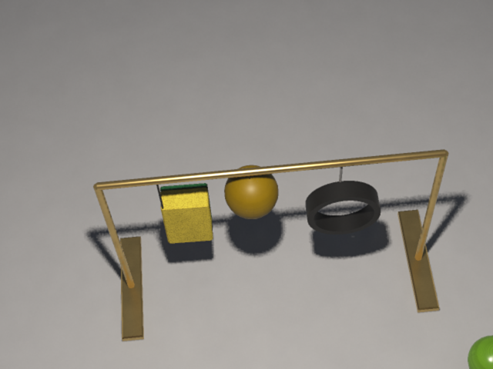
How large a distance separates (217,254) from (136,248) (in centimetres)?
11.8

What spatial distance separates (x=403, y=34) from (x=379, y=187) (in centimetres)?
30.8

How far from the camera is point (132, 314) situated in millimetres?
1285

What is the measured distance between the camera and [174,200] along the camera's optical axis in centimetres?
114.1

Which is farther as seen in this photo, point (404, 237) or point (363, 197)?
point (404, 237)

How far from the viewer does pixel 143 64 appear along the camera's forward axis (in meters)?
1.54

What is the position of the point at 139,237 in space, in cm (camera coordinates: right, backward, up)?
(-15.7, -135.1, -7.9)

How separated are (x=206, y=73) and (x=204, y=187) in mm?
418

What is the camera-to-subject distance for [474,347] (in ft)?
3.95

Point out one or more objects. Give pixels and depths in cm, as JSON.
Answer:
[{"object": "ball", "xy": [251, 194], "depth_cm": 109.2}]

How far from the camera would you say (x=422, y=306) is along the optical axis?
1.27 m

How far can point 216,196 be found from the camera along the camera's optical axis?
139.7 cm

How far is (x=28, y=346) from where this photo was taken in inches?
50.39

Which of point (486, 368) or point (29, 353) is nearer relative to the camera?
point (486, 368)

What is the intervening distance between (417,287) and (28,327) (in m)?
0.55

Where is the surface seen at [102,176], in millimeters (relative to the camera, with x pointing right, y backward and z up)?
(-224, -1425, 13)

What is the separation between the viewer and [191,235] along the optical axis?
1197mm

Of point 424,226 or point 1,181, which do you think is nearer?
point 424,226
